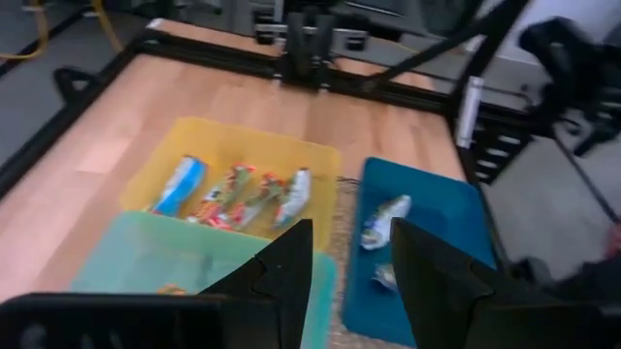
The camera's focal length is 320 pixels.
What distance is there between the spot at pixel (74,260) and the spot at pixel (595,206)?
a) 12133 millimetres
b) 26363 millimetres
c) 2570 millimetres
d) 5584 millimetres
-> c
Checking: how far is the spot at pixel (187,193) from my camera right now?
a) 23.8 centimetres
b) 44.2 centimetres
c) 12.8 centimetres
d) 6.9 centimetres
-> b
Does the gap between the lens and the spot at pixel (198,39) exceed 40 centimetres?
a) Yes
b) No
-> a
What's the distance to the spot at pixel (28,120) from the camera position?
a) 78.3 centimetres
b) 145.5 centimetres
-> b
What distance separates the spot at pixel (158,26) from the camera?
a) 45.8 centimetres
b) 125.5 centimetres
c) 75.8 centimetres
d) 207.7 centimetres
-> c
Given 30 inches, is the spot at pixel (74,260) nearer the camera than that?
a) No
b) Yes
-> b
